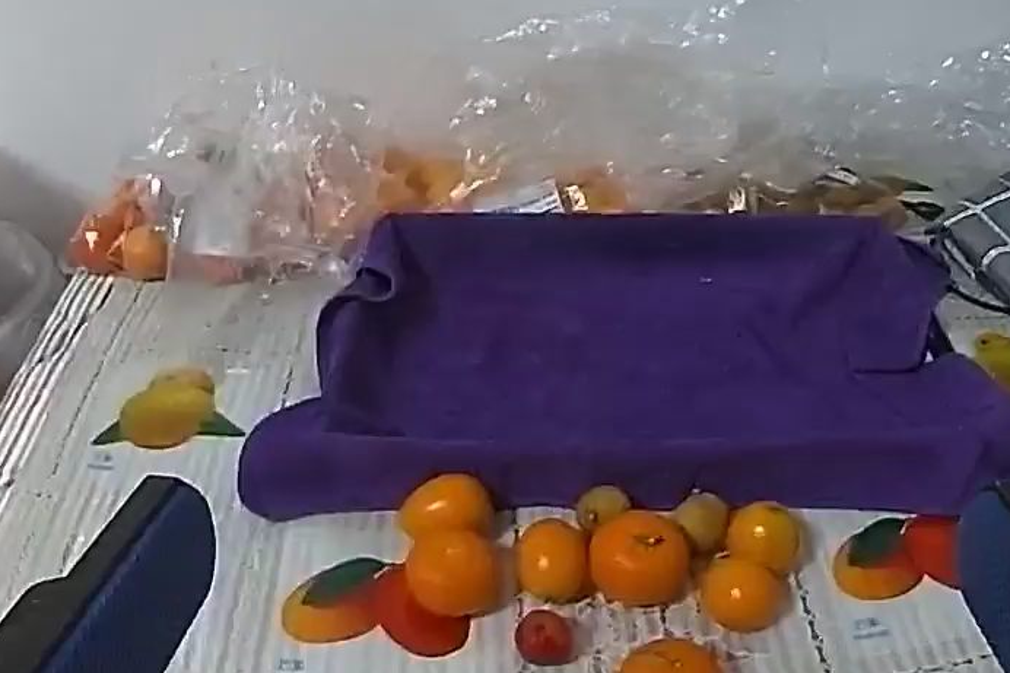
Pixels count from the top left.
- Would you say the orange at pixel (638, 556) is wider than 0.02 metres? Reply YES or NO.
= YES
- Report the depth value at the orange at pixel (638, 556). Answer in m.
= 0.351
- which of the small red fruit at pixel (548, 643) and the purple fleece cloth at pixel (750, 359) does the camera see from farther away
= purple fleece cloth
